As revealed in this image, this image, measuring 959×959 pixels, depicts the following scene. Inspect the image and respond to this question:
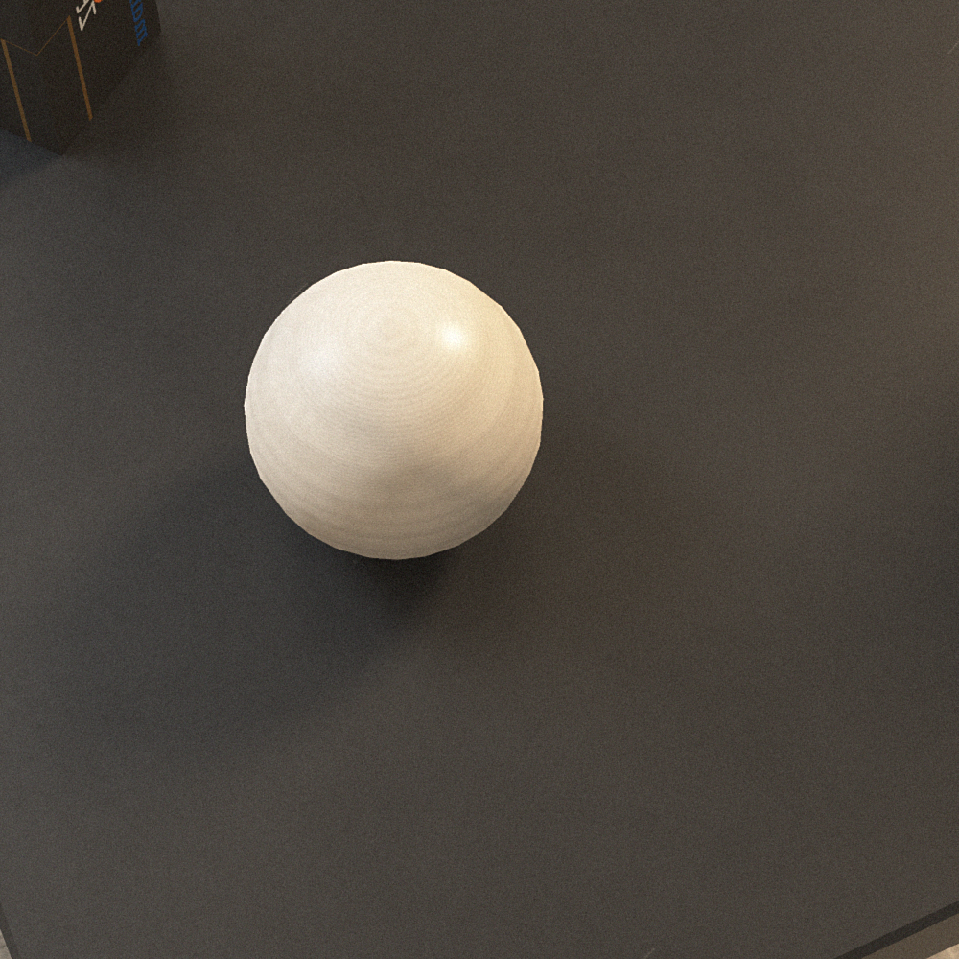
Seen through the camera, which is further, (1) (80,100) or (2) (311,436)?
(1) (80,100)

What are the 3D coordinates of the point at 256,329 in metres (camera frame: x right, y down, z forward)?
(-0.055, -0.037, 0.585)

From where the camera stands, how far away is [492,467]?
51.2cm

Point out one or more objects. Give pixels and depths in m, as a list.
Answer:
- ball (393,409): 0.500 m

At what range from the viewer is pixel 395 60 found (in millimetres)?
627

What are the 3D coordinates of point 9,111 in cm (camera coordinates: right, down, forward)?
(-12.0, -9.4, 60.6)

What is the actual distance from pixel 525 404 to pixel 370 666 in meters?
0.071

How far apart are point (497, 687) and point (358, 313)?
0.092 metres

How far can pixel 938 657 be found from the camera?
540mm

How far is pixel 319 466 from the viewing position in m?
0.507

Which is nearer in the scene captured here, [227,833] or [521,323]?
[227,833]

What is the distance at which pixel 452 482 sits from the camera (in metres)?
0.508

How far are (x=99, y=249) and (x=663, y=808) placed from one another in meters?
0.202

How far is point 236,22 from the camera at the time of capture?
0.634m

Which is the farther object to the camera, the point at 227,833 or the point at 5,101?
the point at 5,101

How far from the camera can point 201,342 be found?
58.3 centimetres

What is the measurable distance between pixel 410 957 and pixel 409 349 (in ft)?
0.422

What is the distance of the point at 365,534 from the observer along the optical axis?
1.691 ft
